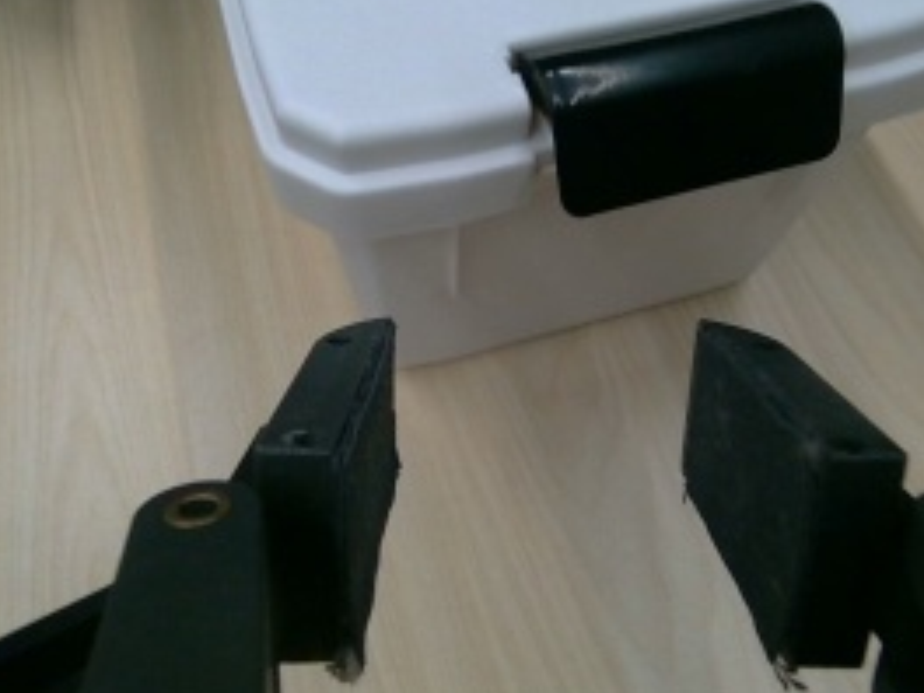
How much is the width of the black latch?
A: 4.1 inches
B: 2.0 inches
C: 2.8 inches
D: 1.4 inches
Answer: D: 1.4 inches
How far does the camera sit from the black latch?
A: 1.4 inches
B: 0.7 inches
C: 3.0 inches
D: 6.2 inches
Answer: D: 6.2 inches
